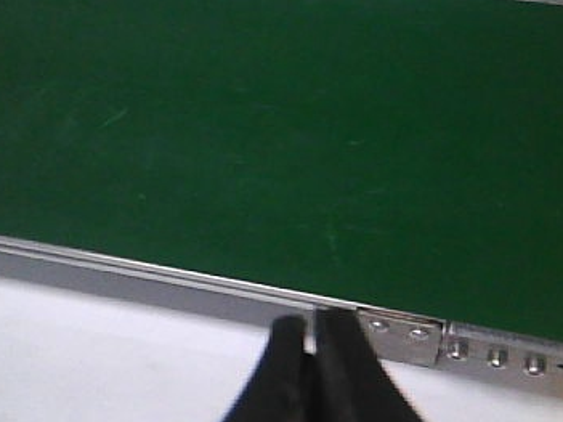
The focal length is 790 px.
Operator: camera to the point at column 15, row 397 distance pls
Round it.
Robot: 15 inches
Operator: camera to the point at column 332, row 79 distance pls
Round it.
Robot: 13 inches
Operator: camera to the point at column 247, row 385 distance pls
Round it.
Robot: 4 inches
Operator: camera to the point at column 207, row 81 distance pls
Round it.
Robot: 13 inches
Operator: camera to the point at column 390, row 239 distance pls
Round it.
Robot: 12 inches
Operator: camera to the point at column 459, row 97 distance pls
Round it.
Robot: 13 inches
